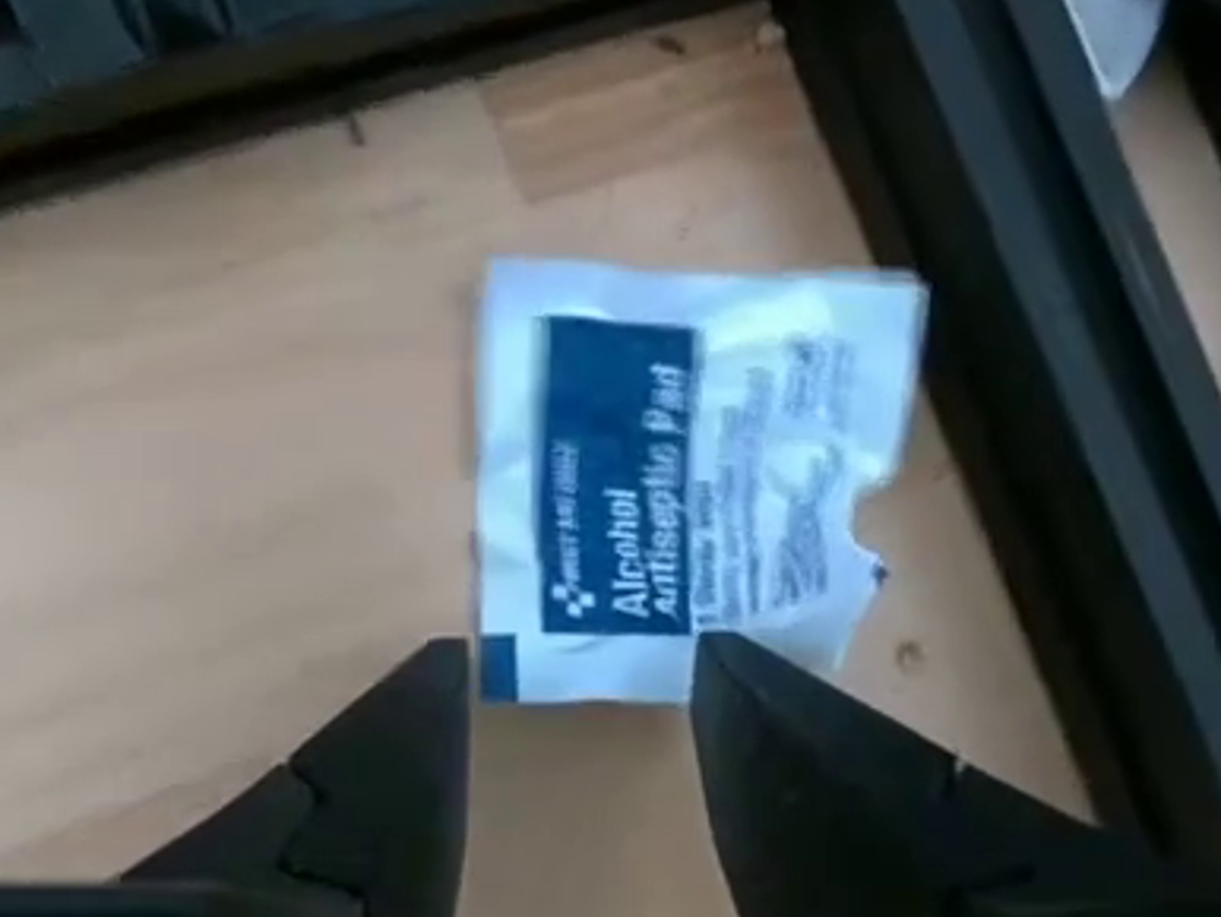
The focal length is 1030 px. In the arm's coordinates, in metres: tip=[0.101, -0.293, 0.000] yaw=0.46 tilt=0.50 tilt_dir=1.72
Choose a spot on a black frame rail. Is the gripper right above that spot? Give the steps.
Black frame rail: at (1045, 400)
Where the gripper would land: (576, 671)
Offset right in the picture ≈ 0.050 m
Offset up in the picture ≈ 0.030 m
Picture right, in the arm's axes = (cos(yaw), sin(yaw)) = (cos(0.46), sin(0.46)) = (0.896, 0.444)
Picture up, in the arm's axes = (-sin(yaw), cos(yaw)) = (-0.444, 0.896)
Move = offset right · picture right + offset up · picture up = 0.050 · (0.896, 0.444) + 0.030 · (-0.444, 0.896) = (0.031, 0.049) m
New position = tip + move = (0.101, -0.293) + (0.031, 0.049) = (0.132, -0.244) m
Length of the move = √(0.031² + 0.049²) = 0.058 m
Lined up (within 0.02 m)? 0.058 ≥ 0.02, so no
